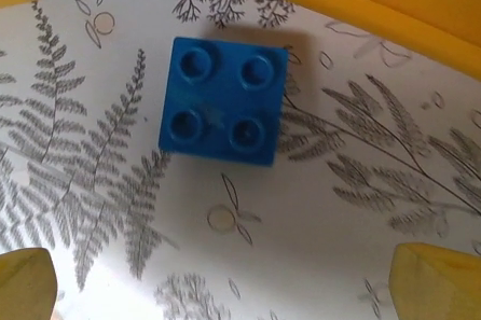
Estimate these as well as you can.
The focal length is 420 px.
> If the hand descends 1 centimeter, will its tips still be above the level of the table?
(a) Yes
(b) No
(a) Yes
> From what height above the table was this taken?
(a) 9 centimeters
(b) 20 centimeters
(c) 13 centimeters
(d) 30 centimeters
(c) 13 centimeters
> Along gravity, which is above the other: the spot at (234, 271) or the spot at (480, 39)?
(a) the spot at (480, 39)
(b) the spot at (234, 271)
(a) the spot at (480, 39)
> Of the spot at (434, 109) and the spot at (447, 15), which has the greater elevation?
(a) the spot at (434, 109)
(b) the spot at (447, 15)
(b) the spot at (447, 15)
